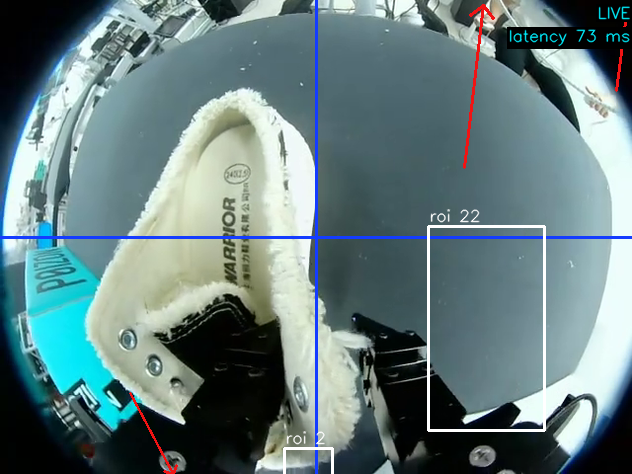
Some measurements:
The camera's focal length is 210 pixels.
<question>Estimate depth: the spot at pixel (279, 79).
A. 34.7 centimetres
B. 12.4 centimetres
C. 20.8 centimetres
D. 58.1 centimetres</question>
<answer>B</answer>
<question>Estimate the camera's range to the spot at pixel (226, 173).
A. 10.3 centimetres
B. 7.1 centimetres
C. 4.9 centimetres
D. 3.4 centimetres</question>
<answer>A</answer>
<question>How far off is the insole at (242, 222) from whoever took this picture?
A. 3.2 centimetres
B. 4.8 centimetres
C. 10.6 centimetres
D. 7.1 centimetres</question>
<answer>C</answer>
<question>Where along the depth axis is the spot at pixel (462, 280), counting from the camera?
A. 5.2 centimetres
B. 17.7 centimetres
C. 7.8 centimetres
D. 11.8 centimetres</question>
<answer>D</answer>
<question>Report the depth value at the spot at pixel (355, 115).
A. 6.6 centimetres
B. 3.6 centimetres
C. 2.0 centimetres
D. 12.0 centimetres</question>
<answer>D</answer>
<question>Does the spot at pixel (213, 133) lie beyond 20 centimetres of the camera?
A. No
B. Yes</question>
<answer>A</answer>
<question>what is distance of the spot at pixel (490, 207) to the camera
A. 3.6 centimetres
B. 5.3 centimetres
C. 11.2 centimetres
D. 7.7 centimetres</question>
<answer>C</answer>
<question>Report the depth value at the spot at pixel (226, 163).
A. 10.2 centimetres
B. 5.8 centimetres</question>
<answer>A</answer>
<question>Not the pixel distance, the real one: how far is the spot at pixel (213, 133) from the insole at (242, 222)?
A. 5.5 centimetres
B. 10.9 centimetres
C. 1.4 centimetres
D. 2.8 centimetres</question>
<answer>A</answer>
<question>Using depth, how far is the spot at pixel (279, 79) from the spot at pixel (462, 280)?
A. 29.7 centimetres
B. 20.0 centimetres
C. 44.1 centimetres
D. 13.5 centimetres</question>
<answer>B</answer>
